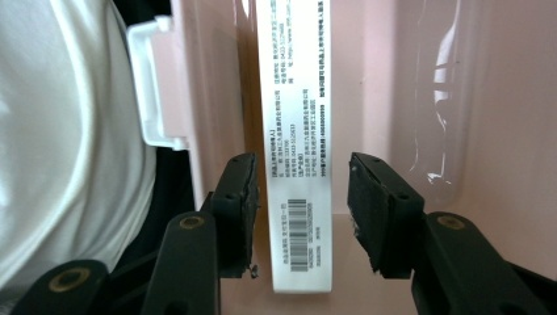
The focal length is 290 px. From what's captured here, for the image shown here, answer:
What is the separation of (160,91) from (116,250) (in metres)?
0.276

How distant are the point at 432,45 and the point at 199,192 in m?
0.189

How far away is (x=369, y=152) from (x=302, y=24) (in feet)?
0.424

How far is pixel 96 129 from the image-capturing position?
0.203 metres

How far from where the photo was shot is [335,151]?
0.215 metres

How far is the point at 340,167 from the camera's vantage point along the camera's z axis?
0.218m

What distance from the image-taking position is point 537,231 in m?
0.136

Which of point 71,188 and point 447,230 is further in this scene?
point 71,188

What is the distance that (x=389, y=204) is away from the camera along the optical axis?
2.93 inches

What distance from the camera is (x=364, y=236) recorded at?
0.088 meters

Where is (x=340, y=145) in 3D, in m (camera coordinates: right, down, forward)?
(0.048, -0.010, 0.214)

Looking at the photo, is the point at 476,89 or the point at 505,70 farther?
the point at 476,89

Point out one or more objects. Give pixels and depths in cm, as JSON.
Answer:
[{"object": "carton", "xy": [298, 163], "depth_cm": 12.2}]

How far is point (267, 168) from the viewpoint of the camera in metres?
0.124

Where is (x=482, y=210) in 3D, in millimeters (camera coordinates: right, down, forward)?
(132, 34, 181)

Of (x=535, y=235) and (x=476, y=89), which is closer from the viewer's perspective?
(x=535, y=235)

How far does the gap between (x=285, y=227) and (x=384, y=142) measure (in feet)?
0.388

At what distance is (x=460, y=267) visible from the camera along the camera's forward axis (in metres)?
0.055
